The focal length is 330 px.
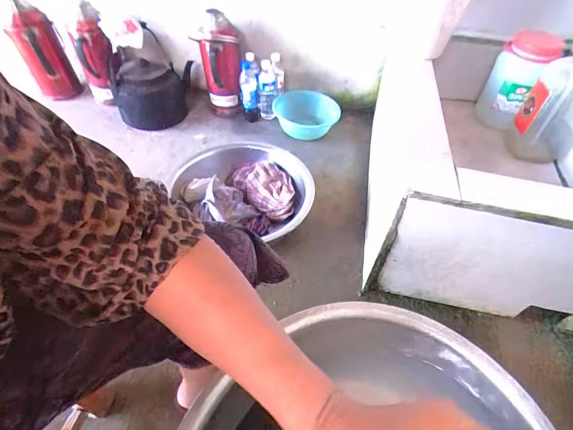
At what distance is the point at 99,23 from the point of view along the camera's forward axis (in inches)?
48.14

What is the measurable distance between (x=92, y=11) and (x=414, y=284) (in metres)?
1.408

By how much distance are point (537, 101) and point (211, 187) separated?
3.444ft

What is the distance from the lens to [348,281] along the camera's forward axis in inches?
33.72

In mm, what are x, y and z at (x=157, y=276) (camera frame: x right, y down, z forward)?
(-101, 48, 268)

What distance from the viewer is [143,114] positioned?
4.376 feet

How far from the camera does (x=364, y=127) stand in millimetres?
1318

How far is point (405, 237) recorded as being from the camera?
0.706 meters

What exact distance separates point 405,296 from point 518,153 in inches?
29.54

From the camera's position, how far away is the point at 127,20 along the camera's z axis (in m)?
1.212

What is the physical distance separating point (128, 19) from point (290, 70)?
0.709 metres

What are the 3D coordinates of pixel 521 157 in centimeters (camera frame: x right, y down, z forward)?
(86.8, -21.0, 118.6)

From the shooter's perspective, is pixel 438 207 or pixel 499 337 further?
pixel 499 337

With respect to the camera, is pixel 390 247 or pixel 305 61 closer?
pixel 390 247

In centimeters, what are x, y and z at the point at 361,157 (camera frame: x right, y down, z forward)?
(27.4, -20.7, 120.2)

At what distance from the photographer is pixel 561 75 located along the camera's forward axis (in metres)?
1.011

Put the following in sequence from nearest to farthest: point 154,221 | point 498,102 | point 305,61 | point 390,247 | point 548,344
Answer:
1. point 154,221
2. point 390,247
3. point 548,344
4. point 498,102
5. point 305,61

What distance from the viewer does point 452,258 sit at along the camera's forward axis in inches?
28.91

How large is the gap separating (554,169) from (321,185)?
798 mm

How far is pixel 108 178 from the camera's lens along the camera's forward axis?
256 millimetres

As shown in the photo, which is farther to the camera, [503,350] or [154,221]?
[503,350]

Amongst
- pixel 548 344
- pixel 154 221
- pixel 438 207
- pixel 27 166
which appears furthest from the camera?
pixel 548 344

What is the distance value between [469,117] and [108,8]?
1.417m
